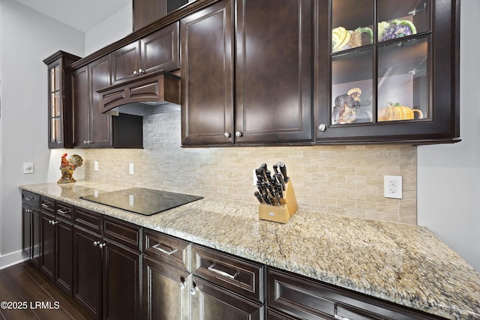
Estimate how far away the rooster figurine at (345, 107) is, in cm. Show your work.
Endpoints: (351, 88), (345, 123)
Physical size ~ 17.5 cm
Apparent size = sqrt((351 - 345)**2 + (123 - 88)**2) = 36 px
Focal length ~ 210 px
Depth = focal length * physical size / apparent size = 210 * 17.5 / 36 = 102.1 cm
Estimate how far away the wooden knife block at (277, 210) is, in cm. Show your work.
Endpoints: (287, 182), (287, 223)
Physical size ~ 23.8 cm
Apparent size = 223 - 182 = 41 px
Depth = focal length * physical size / apparent size = 210 * 23.8 / 41 = 121.9 cm
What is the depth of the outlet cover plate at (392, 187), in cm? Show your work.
Endpoints: (393, 175), (393, 198)
Physical size ~ 13.2 cm
Apparent size = 198 - 175 = 23 px
Depth = focal length * physical size / apparent size = 210 * 13.2 / 23 = 120.5 cm
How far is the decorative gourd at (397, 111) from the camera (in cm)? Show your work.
Endpoints: (378, 115), (422, 112)
Physical size ~ 19.8 cm
Apparent size = sqrt((422 - 378)**2 + (115 - 112)**2) = 44 px
Depth = focal length * physical size / apparent size = 210 * 19.8 / 44 = 94.5 cm
